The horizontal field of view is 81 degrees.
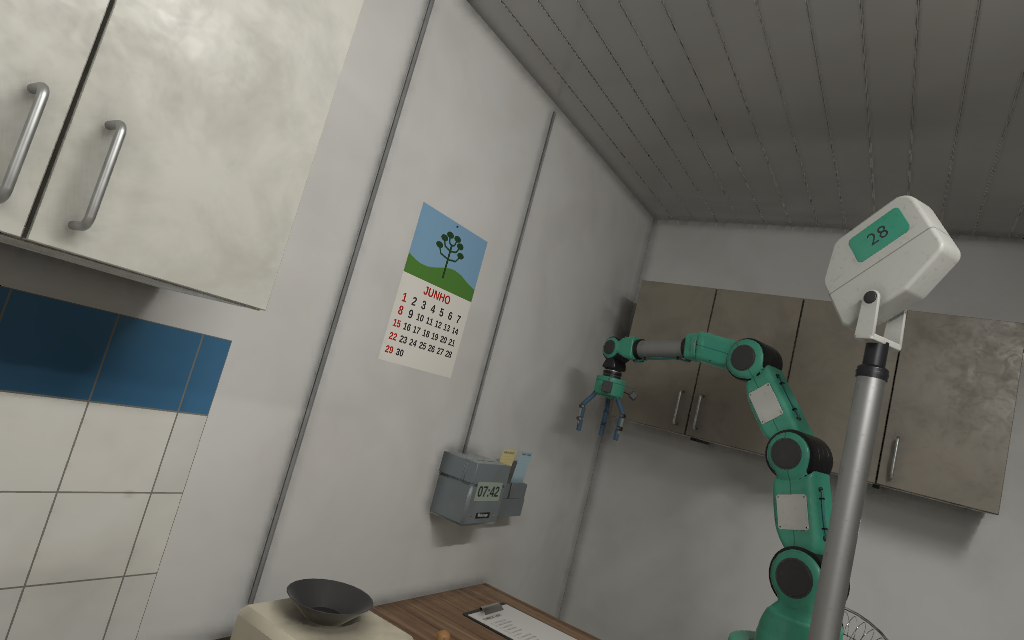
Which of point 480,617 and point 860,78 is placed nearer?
point 860,78

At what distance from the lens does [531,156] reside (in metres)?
1.924

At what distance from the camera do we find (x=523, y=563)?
226.5cm

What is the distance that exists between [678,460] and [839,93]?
1498 millimetres

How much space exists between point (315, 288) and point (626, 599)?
1886 mm

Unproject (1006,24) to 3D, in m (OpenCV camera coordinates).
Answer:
(0.991, -0.592, 1.204)

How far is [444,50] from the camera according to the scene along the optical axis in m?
1.538

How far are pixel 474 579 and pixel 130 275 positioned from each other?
1.555m

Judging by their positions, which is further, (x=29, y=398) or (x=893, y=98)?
(x=893, y=98)

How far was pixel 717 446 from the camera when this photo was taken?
7.920 feet

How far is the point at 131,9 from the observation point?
68.1 cm

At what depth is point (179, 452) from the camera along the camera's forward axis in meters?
1.123

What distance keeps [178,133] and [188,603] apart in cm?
93.0

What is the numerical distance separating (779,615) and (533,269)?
3.935 feet

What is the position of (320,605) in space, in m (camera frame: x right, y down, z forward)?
(-0.384, 0.572, 1.204)

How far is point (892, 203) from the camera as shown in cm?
126.3

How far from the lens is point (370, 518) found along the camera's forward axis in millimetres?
1562

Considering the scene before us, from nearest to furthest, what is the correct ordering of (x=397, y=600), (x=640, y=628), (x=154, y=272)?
1. (x=154, y=272)
2. (x=397, y=600)
3. (x=640, y=628)

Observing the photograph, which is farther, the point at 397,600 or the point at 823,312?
the point at 823,312

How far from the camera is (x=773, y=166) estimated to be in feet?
6.632

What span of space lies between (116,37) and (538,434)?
179.5 cm

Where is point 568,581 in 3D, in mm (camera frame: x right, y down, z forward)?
(244, 1131, 2598)

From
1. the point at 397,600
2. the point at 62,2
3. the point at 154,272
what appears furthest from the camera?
the point at 397,600
